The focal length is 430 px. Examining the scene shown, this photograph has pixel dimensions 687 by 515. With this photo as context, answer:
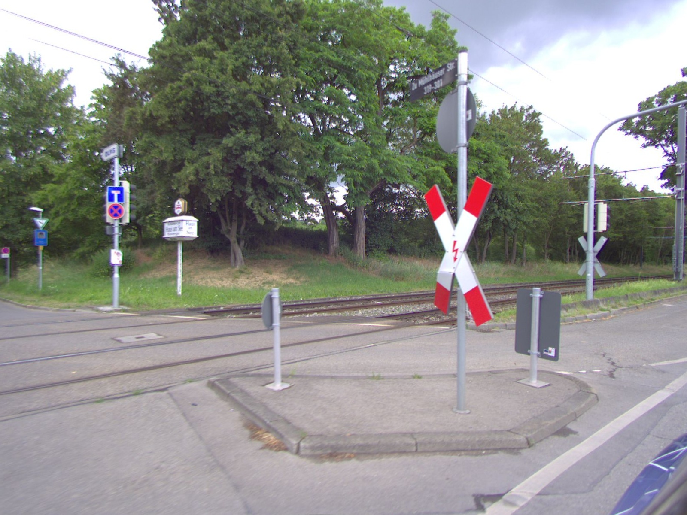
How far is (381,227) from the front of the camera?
2722 cm

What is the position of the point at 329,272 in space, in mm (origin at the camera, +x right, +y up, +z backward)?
(-734, -764, -22763)

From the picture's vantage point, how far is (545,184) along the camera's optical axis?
131 ft

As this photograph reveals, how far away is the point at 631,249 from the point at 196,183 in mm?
79710

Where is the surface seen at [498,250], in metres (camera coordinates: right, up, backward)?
(14.22, 0.60, -39.94)

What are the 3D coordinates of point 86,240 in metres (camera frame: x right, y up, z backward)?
(-15.97, 1.03, -25.71)

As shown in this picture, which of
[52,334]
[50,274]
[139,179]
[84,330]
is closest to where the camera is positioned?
[52,334]

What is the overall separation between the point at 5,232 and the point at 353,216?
2412 centimetres

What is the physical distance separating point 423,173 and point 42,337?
68.8 feet

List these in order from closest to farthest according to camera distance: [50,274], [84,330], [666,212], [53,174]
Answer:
[84,330], [50,274], [53,174], [666,212]

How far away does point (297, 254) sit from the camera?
25.8m

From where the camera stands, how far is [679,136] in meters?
31.5

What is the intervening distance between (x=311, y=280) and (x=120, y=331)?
12.6 m

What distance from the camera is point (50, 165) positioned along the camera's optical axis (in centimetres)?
2689

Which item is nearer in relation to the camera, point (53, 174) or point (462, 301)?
point (462, 301)

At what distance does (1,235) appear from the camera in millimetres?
28080

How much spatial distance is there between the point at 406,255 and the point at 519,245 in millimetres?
18734

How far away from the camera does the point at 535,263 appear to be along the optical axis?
4458cm

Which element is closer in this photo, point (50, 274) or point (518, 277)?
point (50, 274)

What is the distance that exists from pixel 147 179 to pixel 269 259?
7.63 m

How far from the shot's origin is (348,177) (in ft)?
66.0

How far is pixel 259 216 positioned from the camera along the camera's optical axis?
21.0 metres

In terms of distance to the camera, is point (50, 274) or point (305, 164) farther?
point (50, 274)
